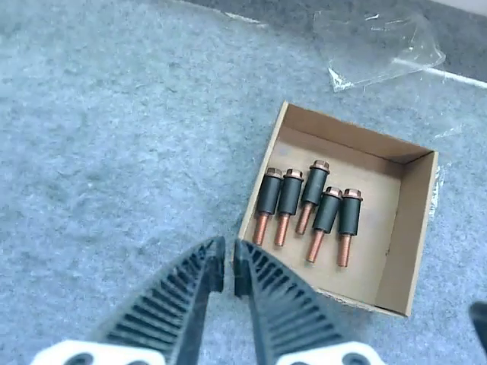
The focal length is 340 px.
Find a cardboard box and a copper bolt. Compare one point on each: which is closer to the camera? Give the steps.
Cardboard box: pixel (393, 170), depth: about 35.4 cm
Copper bolt: pixel (283, 223), depth: about 32.0 cm
Comparison: 32.0 < 35.4
Closer to the camera: copper bolt
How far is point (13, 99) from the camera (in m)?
0.334
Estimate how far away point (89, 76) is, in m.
0.348
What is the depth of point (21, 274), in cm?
29.9
